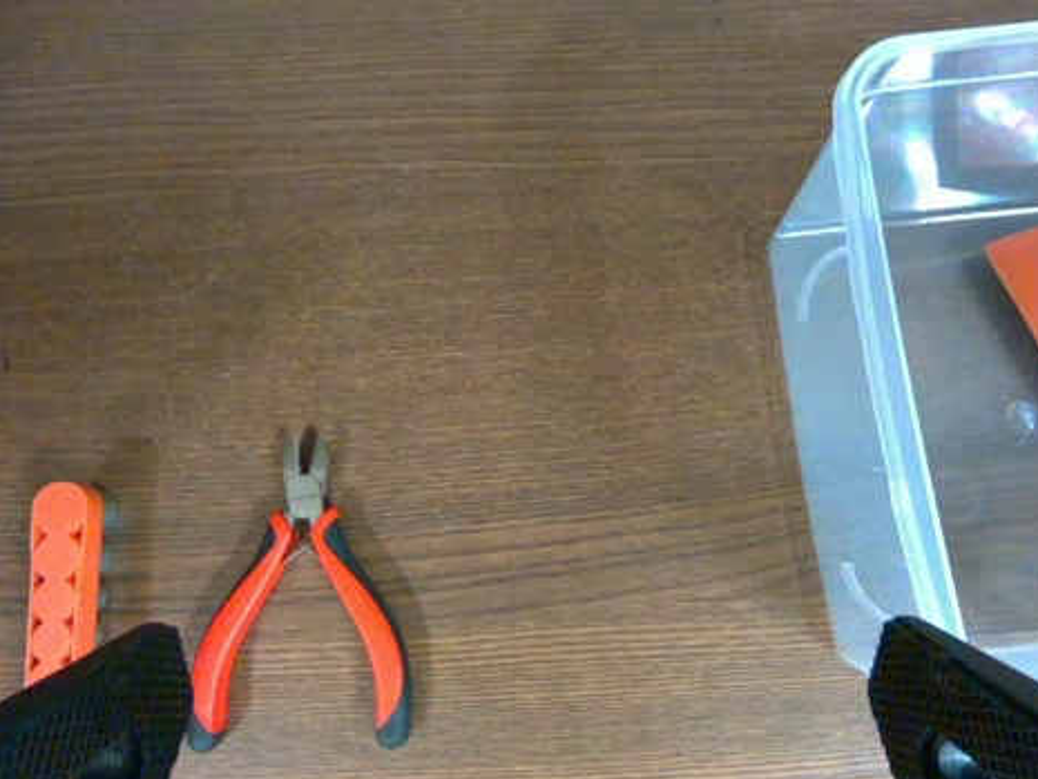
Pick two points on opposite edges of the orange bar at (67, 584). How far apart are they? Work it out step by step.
Real size ≈ 2.2 cm
Edge pixels: (30, 583), (99, 585)
Size in pixels = √((99 − 30)² + (585 − 583)²) = 69 px
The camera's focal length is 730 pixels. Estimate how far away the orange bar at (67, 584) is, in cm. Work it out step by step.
Distance from the camera = focal length × real size ÷ size in pixels = 730 × 2.2 ÷ 69 = 23.3 cm
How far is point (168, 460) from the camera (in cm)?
26.8
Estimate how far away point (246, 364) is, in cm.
27.4
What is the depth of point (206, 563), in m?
0.26
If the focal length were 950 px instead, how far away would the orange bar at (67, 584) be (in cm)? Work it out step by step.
Distance from the camera = focal length × real size ÷ size in pixels = 950 × 2.2 ÷ 69 = 30.3 cm
